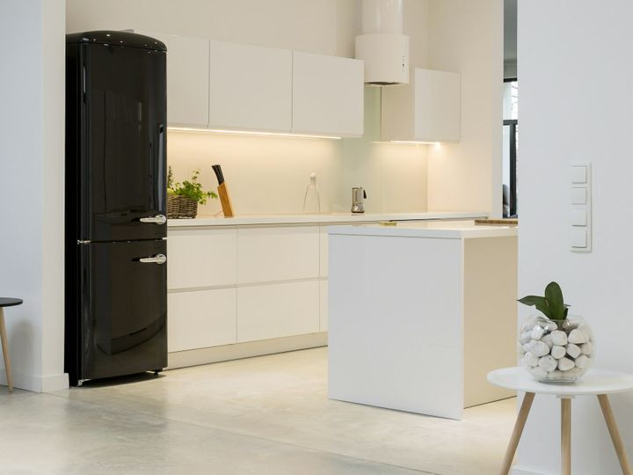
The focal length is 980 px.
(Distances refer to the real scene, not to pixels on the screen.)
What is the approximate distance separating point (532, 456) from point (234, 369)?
2.76 metres

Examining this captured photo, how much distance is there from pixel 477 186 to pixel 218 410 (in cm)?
412

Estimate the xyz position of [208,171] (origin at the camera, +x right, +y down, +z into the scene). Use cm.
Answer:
(-74, -45, 674)

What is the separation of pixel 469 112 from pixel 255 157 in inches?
82.6

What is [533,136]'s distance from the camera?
342 cm

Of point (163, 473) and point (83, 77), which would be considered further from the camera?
point (83, 77)

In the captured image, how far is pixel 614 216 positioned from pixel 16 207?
3409 mm

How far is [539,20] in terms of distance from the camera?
133 inches

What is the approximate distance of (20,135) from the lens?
5332 millimetres

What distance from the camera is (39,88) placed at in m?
5.18

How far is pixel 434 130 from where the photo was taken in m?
8.05

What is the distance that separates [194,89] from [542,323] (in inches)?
147

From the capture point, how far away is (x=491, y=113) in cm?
808

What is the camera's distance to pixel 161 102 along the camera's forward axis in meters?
5.54

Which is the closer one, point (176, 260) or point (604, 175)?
point (604, 175)

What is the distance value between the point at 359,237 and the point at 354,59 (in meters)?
3.11

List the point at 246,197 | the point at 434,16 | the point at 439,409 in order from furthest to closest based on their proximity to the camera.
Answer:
the point at 434,16 → the point at 246,197 → the point at 439,409

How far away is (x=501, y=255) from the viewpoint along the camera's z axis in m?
4.84

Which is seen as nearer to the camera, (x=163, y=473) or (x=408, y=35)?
(x=163, y=473)

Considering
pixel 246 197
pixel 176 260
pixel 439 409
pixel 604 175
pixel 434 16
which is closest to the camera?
pixel 604 175

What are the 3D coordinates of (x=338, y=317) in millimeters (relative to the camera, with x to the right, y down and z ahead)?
(113, 407, 4957)

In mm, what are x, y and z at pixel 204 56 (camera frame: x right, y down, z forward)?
(-709, -1143, 6207)

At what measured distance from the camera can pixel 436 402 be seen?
4.57 meters
